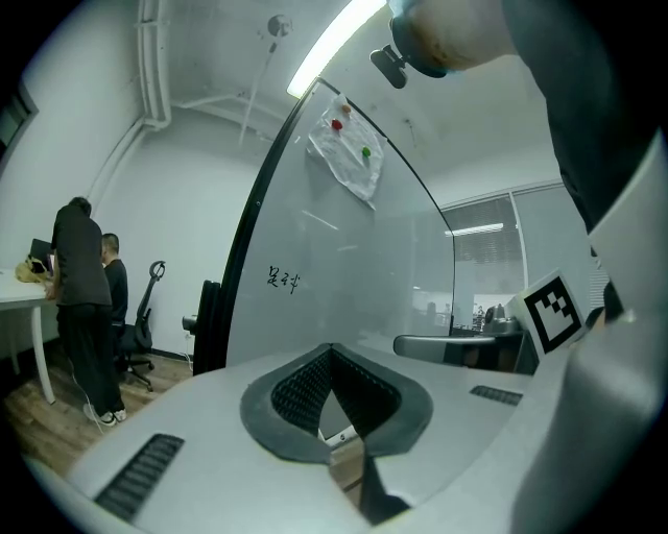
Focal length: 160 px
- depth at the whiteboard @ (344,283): 0.29 metres
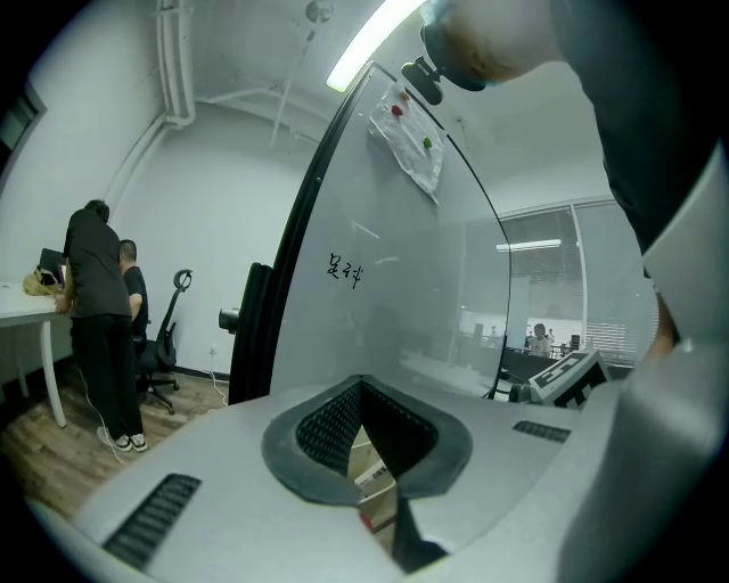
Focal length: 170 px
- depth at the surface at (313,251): 0.18 metres
